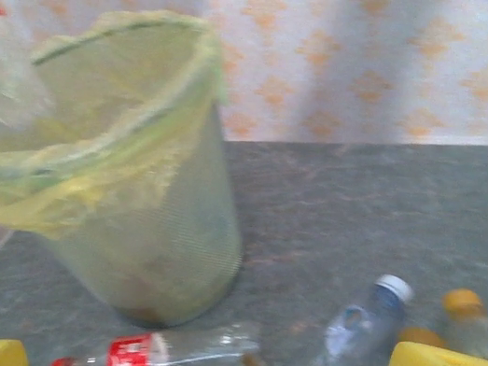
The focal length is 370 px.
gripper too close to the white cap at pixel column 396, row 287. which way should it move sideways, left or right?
Left
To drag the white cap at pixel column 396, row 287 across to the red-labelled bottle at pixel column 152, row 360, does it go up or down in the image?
Down
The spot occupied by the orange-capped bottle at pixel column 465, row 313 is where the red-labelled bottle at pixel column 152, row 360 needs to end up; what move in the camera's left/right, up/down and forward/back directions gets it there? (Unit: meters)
Right by 0.296m, then up by 0.056m, then back by 0.032m
